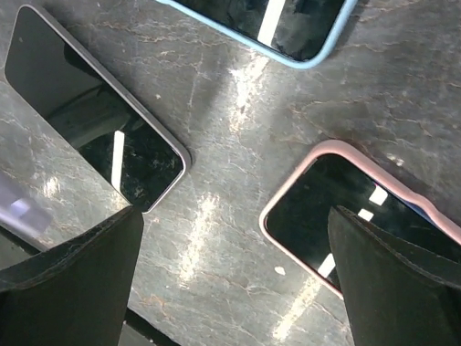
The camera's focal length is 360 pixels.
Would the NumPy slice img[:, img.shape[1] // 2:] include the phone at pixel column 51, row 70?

No

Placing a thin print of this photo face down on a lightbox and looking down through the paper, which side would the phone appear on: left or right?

Right

